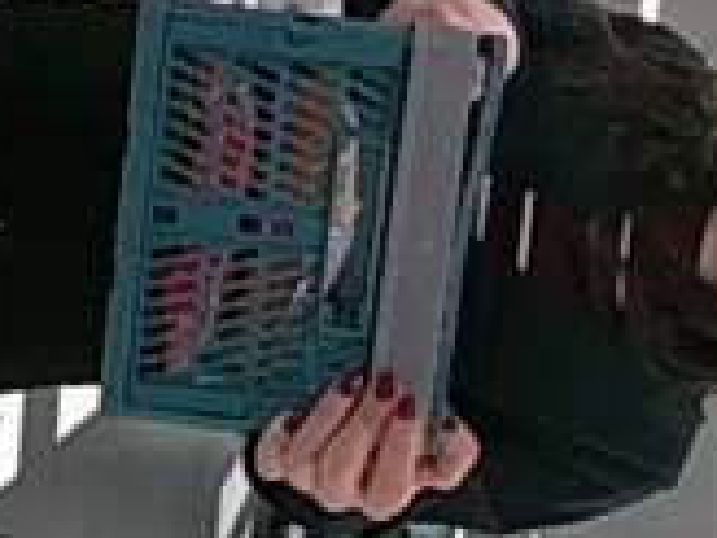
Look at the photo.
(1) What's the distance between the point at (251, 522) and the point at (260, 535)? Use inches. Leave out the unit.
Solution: 26.8
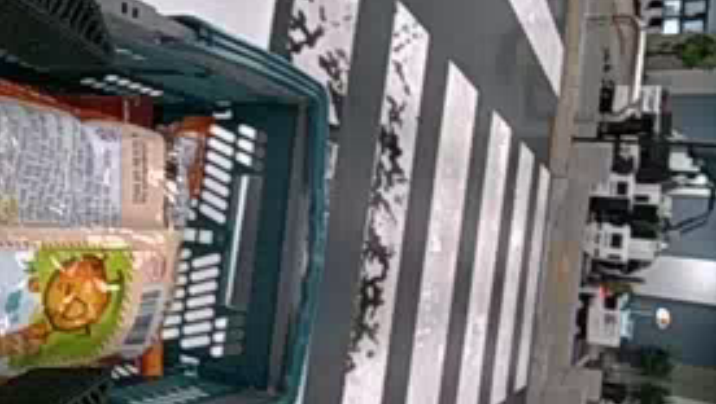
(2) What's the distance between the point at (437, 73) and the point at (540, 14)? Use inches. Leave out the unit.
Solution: 100.3
